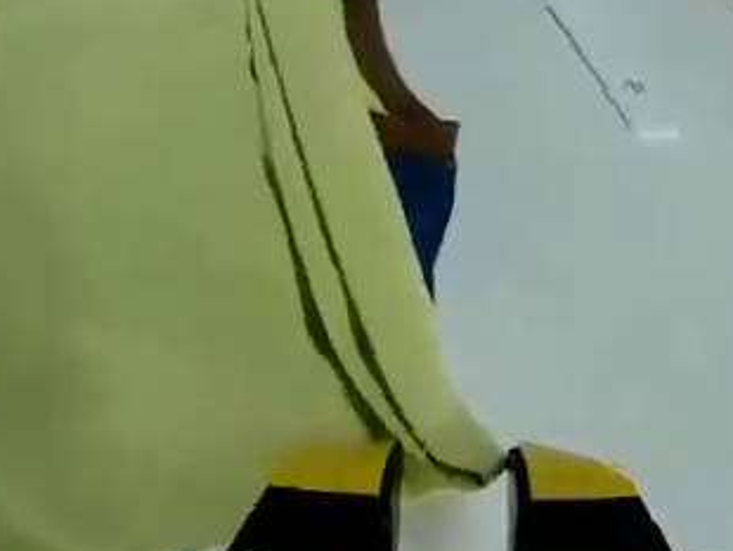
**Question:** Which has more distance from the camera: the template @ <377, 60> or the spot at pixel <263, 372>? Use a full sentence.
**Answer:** Between the template @ <377, 60> and the spot at pixel <263, 372>, the one that lies farther from the camera is the template @ <377, 60>.

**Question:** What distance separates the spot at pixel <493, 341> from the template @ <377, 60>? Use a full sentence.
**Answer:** The real-world distance between the spot at pixel <493, 341> and the template @ <377, 60> is approximately 12.4 centimetres.

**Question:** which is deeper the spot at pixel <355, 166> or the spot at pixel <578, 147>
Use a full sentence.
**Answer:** Of the spot at pixel <355, 166> and the spot at pixel <578, 147>, the more remote from the camera is the spot at pixel <578, 147>.

